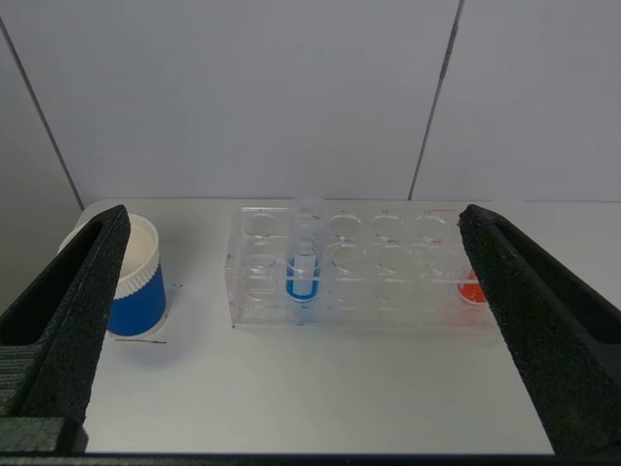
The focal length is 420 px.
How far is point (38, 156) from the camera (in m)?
0.479
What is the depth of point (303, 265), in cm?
32.5
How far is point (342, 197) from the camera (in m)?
0.493
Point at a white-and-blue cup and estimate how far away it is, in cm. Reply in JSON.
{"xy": [139, 305], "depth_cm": 35.2}
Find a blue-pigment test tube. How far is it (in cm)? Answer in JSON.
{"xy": [303, 225], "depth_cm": 30.0}
